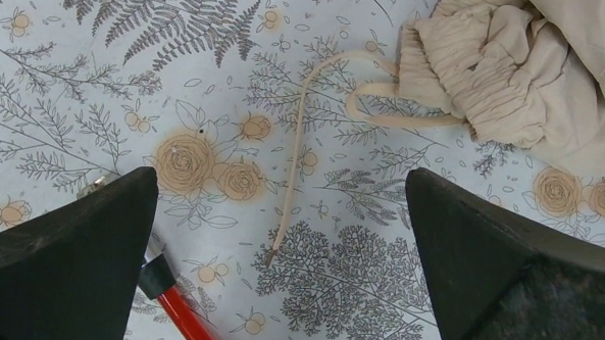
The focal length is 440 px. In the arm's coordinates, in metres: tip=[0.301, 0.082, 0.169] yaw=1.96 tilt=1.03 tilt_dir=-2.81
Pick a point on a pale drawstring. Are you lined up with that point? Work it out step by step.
Pale drawstring: pixel (296, 149)
Going straight down, the gripper lands at: (263, 183)
Error right in the picture ≈ 0.022 m
Error up in the picture ≈ 0.023 m
Picture right, in the arm's axes = (cos(yaw), sin(yaw)) = (cos(1.96), sin(1.96)) = (-0.379, 0.925)
Picture up, in the arm's axes = (-sin(yaw), cos(yaw)) = (-0.925, -0.379)
Move = error right × picture right + error up × picture up = 0.022 × (-0.379, 0.925) + 0.023 × (-0.925, -0.379) = (-0.030, 0.012) m
New position = tip + move = (0.301, 0.082) + (-0.030, 0.012) = (0.271, 0.094) m
Distance to move = √((-0.030)² + 0.012²) = 0.032 m
Lined up (within 0.02 m)? 0.032 ≥ 0.02, so no
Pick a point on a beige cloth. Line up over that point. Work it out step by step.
Beige cloth: pixel (561, 27)
Going straight down, the gripper lands at: (263, 183)
Error right in the picture ≈ 0.181 m
Error up in the picture ≈ 0.093 m
Picture right, in the arm's axes = (cos(yaw), sin(yaw)) = (cos(1.96), sin(1.96)) = (-0.379, 0.925)
Picture up, in the arm's axes = (-sin(yaw), cos(yaw)) = (-0.925, -0.379)
Move = error right × picture right + error up × picture up = 0.181 × (-0.379, 0.925) + 0.093 × (-0.925, -0.379) = (-0.155, 0.132) m
New position = tip + move = (0.301, 0.082) + (-0.155, 0.132) = (0.146, 0.214) m
Distance to move = √((-0.155)² + 0.132²) = 0.204 m
Lined up before the move (within 0.02 m)? 0.204 ≥ 0.02, so no
